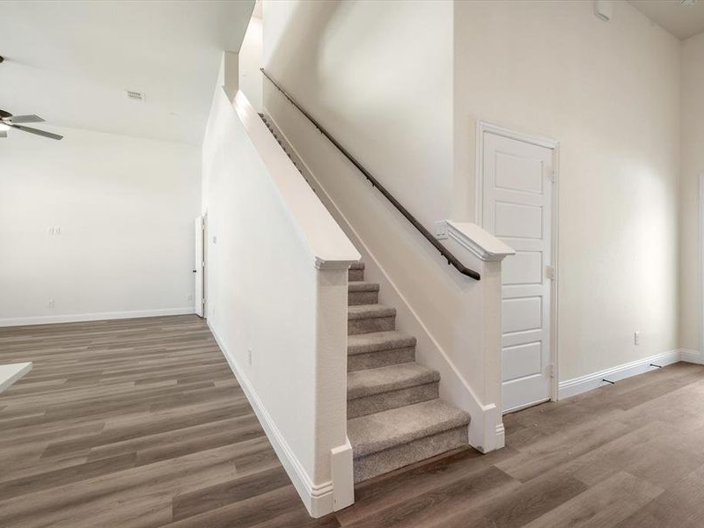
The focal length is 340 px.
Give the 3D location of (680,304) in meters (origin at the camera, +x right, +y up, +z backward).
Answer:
(3.96, -0.48, -4.06)

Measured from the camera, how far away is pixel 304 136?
4.69m

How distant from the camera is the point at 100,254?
6576 millimetres

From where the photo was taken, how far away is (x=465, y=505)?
169 centimetres

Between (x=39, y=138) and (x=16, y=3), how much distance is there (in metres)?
3.77

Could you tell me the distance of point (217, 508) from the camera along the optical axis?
170cm

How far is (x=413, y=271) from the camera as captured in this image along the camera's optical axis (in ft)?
8.96

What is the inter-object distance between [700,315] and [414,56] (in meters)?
4.40

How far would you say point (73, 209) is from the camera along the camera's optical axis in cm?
638

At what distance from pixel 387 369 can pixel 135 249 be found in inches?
249

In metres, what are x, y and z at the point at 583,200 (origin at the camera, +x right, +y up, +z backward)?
(2.10, 0.58, -3.08)

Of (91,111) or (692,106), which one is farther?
(91,111)

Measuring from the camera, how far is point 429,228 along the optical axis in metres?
2.53

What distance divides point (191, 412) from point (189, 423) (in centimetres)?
20

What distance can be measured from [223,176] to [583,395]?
4392mm

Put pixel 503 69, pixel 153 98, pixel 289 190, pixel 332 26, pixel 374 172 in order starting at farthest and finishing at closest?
pixel 153 98
pixel 332 26
pixel 374 172
pixel 503 69
pixel 289 190

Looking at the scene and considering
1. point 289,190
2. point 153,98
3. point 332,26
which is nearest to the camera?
point 289,190

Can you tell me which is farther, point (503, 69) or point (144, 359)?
point (144, 359)

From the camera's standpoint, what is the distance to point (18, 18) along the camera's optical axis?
346cm

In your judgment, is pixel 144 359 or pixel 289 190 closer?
pixel 289 190

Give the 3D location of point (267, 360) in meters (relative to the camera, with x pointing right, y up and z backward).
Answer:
(-0.59, -0.67, -2.40)

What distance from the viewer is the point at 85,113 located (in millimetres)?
5769

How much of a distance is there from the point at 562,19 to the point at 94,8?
430 cm
